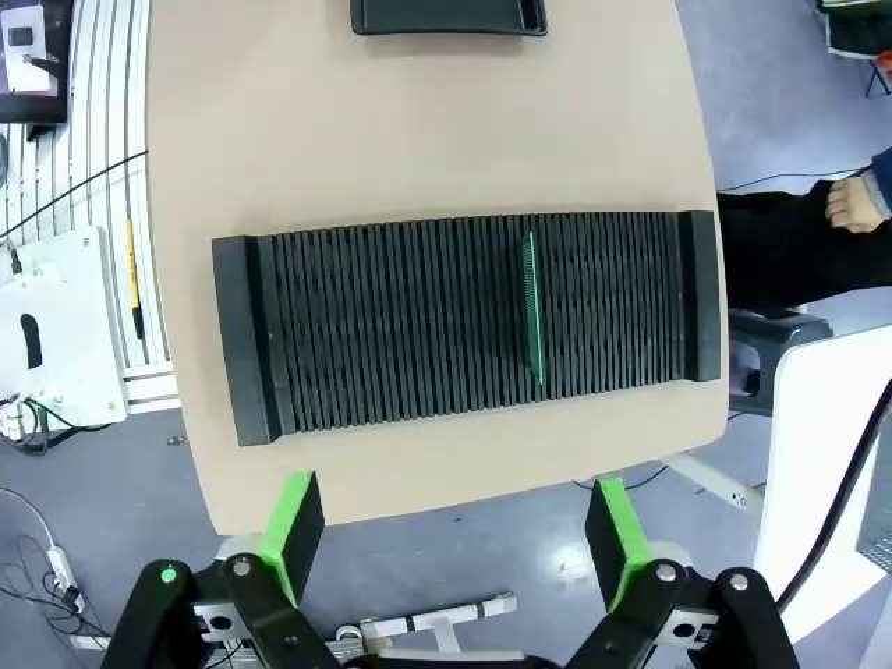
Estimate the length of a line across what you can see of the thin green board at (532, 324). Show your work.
Actual size ~ 12.7 cm
Edges: (528, 233), (536, 380)
Apparent size = sqrt((536 - 528)**2 + (380 - 233)**2) = 147 px
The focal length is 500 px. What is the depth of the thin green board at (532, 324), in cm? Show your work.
Distance from the camera = focal length * actual size / apparent size = 500 * 12.7 / 147 = 43.2 cm
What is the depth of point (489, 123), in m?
0.450
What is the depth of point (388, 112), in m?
0.432
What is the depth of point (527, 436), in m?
0.494
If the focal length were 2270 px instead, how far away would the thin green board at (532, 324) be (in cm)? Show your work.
Distance from the camera = focal length * actual size / apparent size = 2270 * 12.7 / 147 = 196.1 cm
